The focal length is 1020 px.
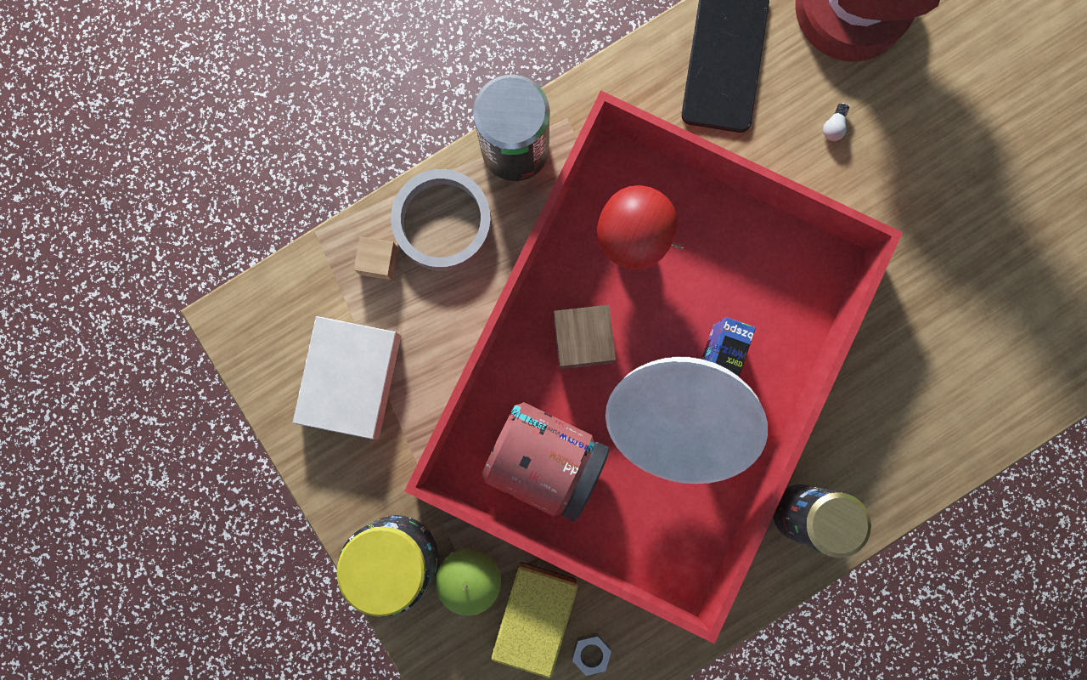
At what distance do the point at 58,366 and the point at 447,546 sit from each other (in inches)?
48.82

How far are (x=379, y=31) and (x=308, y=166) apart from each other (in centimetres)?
29.1

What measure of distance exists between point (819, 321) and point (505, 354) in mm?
302

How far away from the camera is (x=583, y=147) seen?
0.94 metres

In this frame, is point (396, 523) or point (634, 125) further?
point (634, 125)

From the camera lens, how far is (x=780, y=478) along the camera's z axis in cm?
89.7

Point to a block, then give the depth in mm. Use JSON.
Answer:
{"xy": [584, 337], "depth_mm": 930}

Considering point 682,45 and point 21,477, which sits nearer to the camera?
point 682,45

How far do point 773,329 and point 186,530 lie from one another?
1296mm

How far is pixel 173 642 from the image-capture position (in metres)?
1.85

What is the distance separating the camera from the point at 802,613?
1856 millimetres

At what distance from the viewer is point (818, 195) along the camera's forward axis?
92.0 cm

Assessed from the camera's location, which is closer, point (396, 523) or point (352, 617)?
point (396, 523)

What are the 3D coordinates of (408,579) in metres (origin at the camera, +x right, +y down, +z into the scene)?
(-0.114, 0.202, 0.866)

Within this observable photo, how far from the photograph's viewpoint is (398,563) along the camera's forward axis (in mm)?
867

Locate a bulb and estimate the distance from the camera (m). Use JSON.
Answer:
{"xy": [836, 123], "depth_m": 0.980}

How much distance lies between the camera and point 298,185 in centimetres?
192.6

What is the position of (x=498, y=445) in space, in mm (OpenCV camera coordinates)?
(-39, 92, 894)

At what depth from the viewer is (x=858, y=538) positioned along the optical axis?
0.83 m
